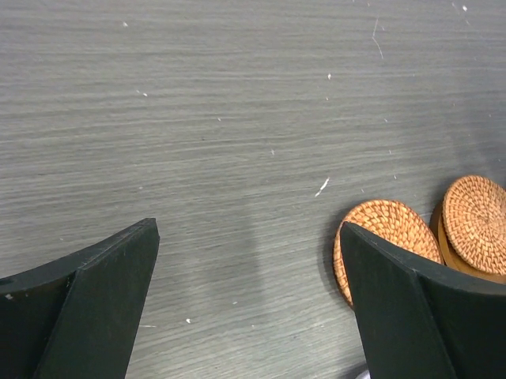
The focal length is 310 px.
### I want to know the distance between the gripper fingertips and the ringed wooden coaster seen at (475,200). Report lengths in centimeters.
Approx. 27 cm

